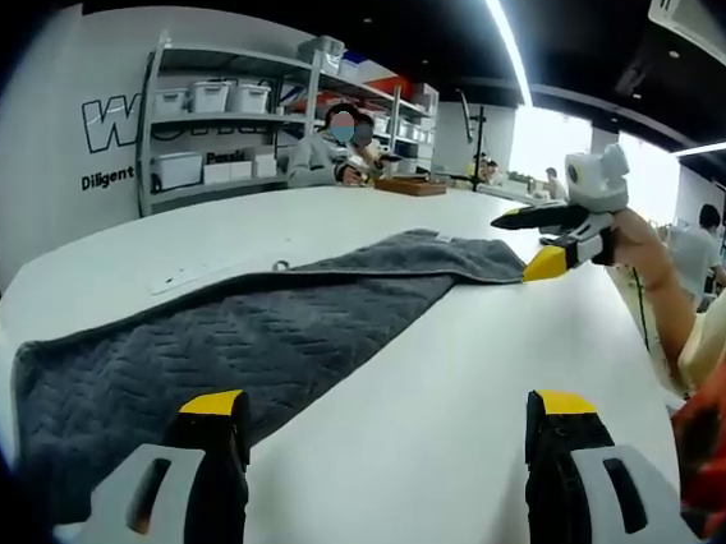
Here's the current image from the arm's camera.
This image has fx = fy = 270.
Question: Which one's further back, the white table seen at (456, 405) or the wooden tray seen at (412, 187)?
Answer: The wooden tray.

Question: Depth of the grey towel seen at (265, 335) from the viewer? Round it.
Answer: About 21 cm.

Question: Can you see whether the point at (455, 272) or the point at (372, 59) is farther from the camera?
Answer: The point at (372, 59).

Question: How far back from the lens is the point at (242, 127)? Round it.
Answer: About 228 cm.

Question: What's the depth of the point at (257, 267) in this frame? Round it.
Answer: About 36 cm.

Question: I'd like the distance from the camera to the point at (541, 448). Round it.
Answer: About 6 cm.

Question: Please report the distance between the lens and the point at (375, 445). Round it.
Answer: About 14 cm.

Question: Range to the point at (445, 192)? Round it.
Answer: About 138 cm.

